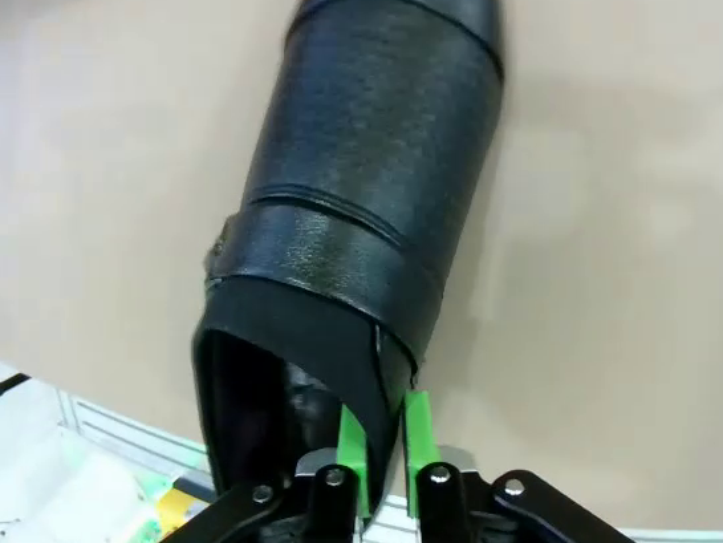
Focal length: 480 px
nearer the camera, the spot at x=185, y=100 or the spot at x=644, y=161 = the spot at x=644, y=161
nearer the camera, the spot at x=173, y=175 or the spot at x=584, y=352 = the spot at x=584, y=352
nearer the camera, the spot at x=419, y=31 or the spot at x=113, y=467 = the spot at x=419, y=31
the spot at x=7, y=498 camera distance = 53 cm
